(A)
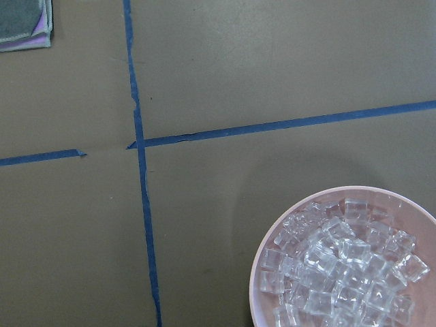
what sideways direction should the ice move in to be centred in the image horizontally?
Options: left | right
left

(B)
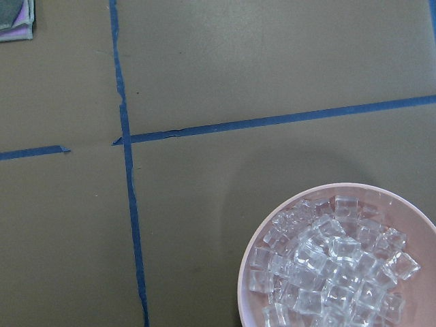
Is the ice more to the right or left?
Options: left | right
right

